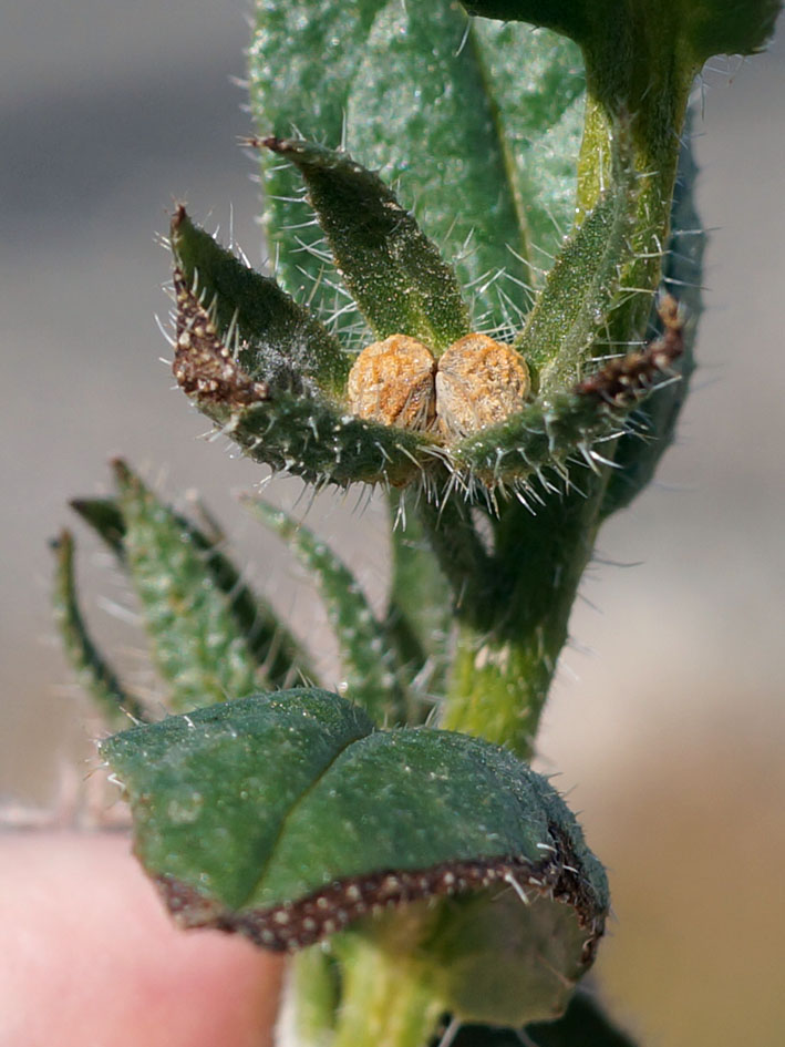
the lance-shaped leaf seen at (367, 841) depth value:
39 millimetres
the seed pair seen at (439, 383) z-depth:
45 millimetres
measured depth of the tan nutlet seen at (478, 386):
44 millimetres
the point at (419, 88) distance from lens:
56 millimetres
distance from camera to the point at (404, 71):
55 millimetres
